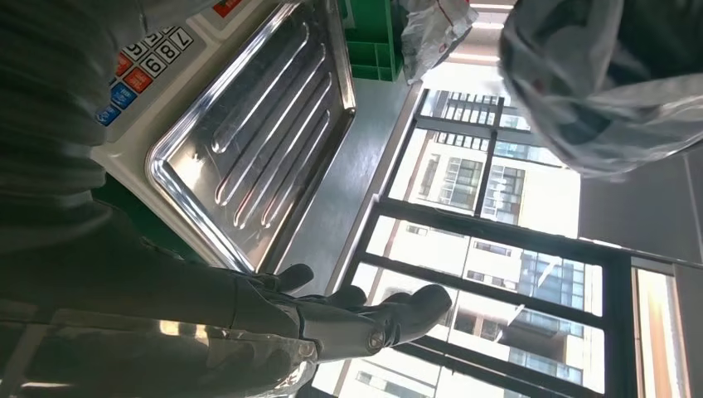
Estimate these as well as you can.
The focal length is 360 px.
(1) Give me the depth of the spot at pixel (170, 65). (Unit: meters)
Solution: 0.25 metres.
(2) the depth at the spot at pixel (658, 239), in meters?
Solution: 1.71 metres.
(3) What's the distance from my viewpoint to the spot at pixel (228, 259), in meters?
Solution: 0.33 metres.
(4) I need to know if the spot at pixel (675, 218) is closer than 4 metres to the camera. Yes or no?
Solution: Yes.
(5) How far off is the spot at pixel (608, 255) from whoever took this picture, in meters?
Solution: 1.79 metres.
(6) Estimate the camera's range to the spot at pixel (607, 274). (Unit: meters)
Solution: 1.75 metres.
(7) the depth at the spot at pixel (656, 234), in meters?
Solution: 1.72 metres.
